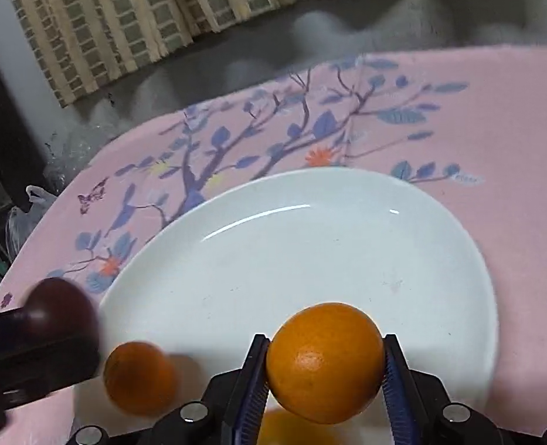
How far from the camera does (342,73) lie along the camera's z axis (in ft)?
1.414

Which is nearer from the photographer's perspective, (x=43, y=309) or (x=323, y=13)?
(x=43, y=309)

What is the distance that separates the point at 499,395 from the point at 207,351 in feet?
0.555

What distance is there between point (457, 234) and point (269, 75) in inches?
35.29

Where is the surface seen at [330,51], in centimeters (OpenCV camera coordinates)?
(13.6, -45.1, 86.6)

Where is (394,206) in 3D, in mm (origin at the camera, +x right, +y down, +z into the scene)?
(75, -11, 217)

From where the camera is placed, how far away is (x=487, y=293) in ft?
0.452

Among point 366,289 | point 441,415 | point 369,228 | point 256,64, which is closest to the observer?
point 441,415

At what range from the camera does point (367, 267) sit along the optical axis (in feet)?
0.693

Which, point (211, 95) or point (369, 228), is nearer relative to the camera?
point (369, 228)

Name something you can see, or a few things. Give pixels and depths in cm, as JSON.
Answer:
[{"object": "bag", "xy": [27, 223], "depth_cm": 106.0}, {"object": "orange", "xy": [324, 361], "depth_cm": 9.2}, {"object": "white plate", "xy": [312, 235], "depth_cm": 24.7}]

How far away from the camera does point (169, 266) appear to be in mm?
275

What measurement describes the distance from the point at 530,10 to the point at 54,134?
170.4 cm

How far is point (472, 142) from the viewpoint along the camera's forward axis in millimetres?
268

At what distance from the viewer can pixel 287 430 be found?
0.409ft

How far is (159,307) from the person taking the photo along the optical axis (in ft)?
0.848

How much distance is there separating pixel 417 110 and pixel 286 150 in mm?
140

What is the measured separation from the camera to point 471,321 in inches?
5.52
